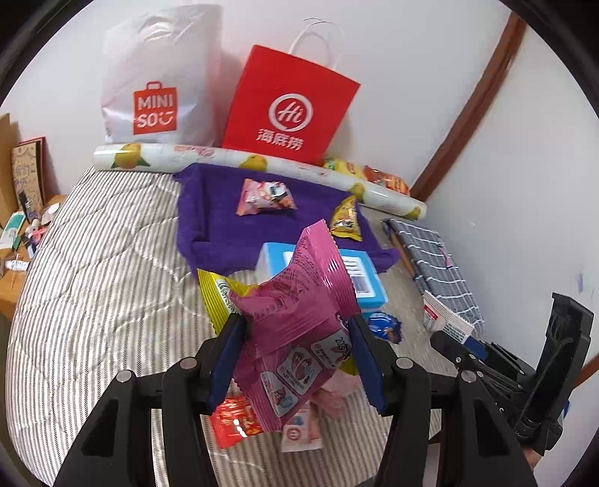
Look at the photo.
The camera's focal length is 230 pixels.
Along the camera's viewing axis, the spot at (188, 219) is 27.0 cm out.
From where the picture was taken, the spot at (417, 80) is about 43.1 cm away.
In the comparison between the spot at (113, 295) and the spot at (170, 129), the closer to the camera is the spot at (113, 295).
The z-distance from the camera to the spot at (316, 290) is 11.8 cm.
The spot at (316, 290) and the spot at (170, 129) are 39.8 cm apart.
